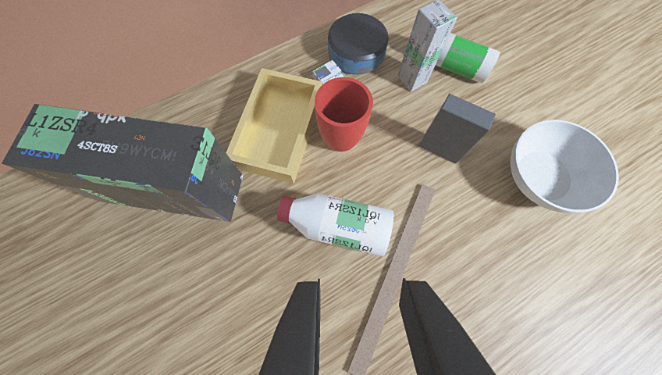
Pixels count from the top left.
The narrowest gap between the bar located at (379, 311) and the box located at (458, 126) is 1.9 in.
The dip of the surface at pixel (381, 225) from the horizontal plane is 2 deg.
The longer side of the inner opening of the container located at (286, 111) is 4.8 in.
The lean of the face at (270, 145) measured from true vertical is 90 deg.
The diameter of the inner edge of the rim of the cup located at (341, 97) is 2.2 in.
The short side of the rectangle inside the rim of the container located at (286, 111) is 2.7 in.
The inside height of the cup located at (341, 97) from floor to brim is 3.1 in.
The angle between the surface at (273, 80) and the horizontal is 89 deg.
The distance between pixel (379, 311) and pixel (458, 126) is 8.7 in.
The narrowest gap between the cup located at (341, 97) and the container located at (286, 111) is 0.5 in.
